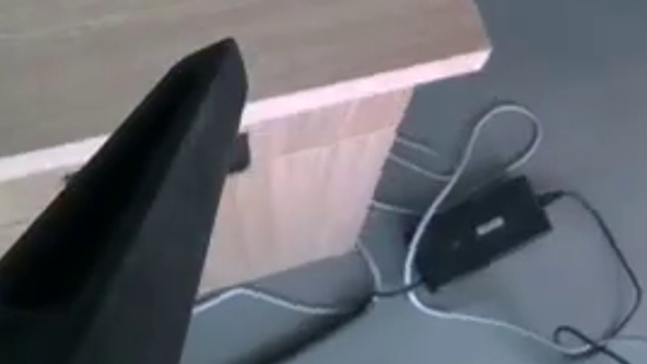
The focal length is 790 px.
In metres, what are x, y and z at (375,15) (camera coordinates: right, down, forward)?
(0.030, -0.095, 0.438)

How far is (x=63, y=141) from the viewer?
411 millimetres

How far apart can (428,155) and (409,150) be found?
32mm

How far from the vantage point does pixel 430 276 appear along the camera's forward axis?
3.671 ft

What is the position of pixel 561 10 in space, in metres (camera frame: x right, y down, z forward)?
(0.420, -0.306, 1.325)

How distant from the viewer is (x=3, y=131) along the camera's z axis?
0.410m

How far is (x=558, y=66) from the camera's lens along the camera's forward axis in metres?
1.292

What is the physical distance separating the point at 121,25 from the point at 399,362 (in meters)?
0.797

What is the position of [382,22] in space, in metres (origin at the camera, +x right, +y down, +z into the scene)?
(0.034, -0.090, 0.437)

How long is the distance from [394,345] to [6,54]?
0.807m

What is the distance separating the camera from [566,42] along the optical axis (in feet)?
4.291

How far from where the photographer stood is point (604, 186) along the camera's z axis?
4.032 ft

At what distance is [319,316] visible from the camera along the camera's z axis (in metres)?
1.133

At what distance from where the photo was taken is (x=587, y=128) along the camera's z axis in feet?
4.134

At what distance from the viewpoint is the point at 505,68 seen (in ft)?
4.205
